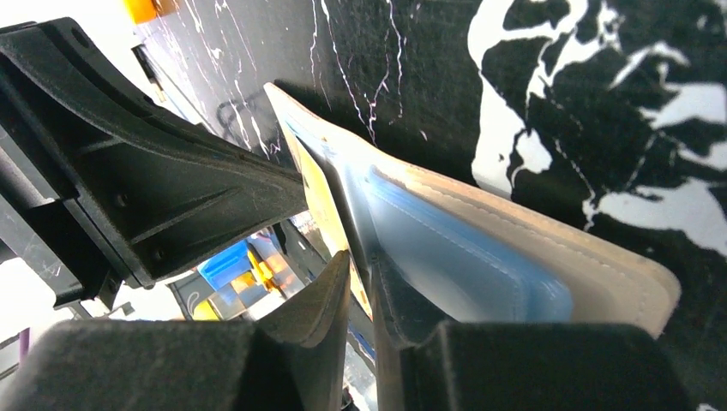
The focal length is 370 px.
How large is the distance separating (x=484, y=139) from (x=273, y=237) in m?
0.361

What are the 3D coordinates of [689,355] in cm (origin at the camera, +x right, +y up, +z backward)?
(5.8, -2.6, -6.6)

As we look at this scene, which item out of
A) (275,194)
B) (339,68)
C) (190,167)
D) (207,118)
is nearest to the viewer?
(339,68)

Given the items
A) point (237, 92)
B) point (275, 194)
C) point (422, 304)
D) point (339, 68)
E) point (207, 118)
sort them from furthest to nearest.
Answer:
1. point (207, 118)
2. point (237, 92)
3. point (275, 194)
4. point (339, 68)
5. point (422, 304)

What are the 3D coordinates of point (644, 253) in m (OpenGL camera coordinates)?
(0.047, -0.007, -0.062)

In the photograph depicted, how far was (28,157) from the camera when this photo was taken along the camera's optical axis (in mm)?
115

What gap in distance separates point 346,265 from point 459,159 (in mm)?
56

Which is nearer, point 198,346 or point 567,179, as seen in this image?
point 198,346

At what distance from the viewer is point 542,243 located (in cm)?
8.0

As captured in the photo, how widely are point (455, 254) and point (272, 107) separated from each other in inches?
4.94

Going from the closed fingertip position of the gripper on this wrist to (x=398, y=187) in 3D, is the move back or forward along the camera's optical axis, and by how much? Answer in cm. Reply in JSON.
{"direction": "back", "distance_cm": 4.2}

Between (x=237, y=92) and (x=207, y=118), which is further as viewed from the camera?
(x=207, y=118)

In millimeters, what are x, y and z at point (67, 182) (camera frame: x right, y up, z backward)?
(-103, 9, -127)

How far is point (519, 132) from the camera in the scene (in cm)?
7.0

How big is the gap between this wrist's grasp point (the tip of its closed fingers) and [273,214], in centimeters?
5.3

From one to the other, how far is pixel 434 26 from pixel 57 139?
4.97 inches

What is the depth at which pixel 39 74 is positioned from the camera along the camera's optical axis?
4.38 inches

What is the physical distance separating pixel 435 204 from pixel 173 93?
516 millimetres

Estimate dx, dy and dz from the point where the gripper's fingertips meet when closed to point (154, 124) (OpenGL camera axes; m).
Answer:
(-0.084, 0.054, -0.003)

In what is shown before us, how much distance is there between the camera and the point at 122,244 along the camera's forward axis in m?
0.145

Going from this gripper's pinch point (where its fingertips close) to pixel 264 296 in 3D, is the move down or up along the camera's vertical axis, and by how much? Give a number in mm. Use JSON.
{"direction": "down", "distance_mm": 174}

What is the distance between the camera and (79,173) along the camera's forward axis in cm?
12.8

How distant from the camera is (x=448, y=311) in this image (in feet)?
0.389

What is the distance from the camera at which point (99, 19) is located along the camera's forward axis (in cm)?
50.2

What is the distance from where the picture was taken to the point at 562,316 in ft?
0.269

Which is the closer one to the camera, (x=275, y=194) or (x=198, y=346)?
(x=198, y=346)

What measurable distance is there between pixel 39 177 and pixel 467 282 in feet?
0.454
